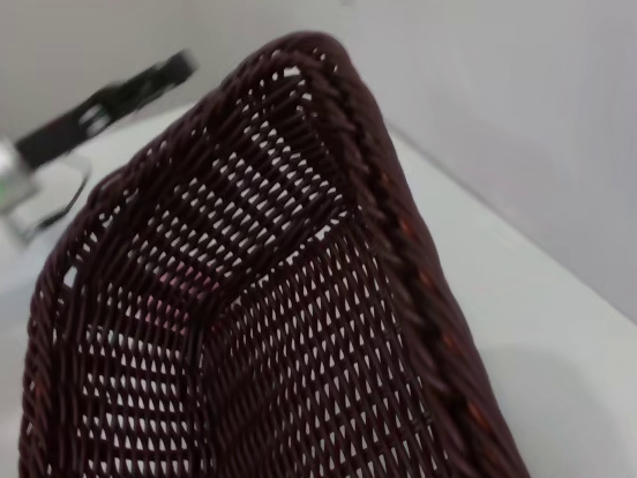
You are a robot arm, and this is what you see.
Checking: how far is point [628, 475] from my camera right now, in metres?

Point [628, 475] sits about 0.383 m away.

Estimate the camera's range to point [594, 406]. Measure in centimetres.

Roughly 42.4 cm from the viewpoint.

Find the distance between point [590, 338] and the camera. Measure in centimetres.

Roughly 46.5 cm.

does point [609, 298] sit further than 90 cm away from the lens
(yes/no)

no

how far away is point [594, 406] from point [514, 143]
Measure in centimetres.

That's roughly 18.6 cm.

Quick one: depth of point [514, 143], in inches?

The camera is 19.4 in from point [514, 143].

